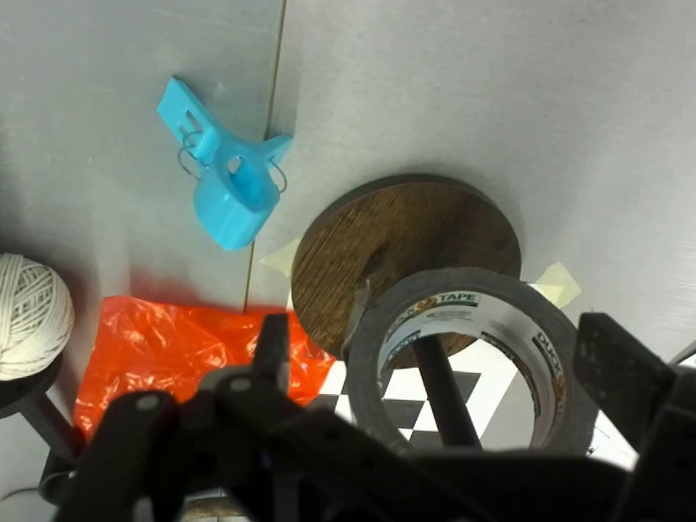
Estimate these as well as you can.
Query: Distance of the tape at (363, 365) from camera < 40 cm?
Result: yes
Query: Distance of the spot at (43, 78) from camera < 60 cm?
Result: yes
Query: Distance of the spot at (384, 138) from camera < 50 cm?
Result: yes
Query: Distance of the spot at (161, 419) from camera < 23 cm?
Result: yes
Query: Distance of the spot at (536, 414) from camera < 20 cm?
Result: no
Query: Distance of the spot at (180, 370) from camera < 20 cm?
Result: no
